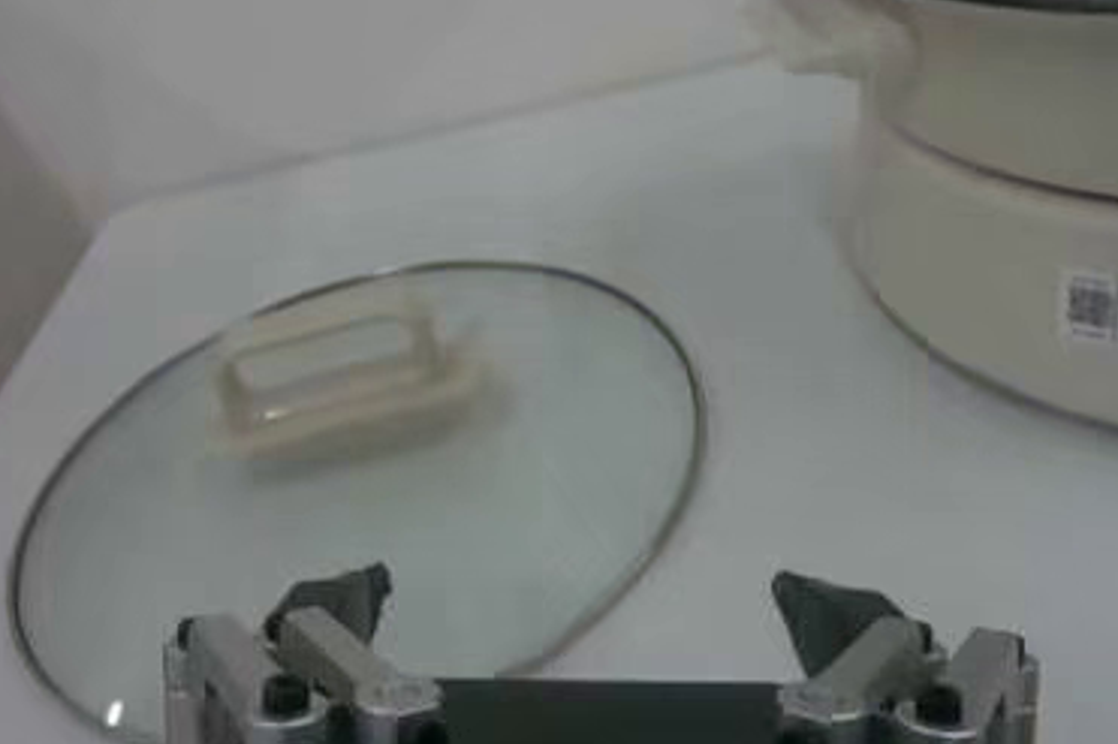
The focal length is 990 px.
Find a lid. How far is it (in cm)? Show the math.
Pixel: (357, 486)
Opposite edges: (14, 561), (704, 419)
Apparent size = sqrt((704 - 14)^2 + (561 - 419)^2) = 704 px
Physical size ≈ 28.0 cm
Depth = focal length * physical size / apparent size = 990 * 28.0 / 704 = 39.4 cm
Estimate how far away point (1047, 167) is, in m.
0.302
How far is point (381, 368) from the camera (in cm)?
39.0
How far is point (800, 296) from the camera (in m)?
0.444
